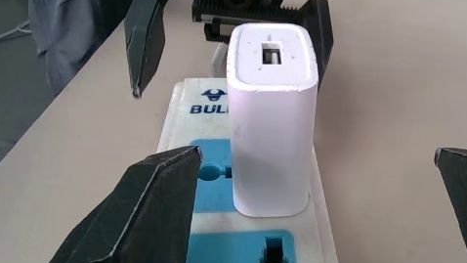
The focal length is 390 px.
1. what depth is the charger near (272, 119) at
0.108 m
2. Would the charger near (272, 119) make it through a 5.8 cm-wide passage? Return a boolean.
true
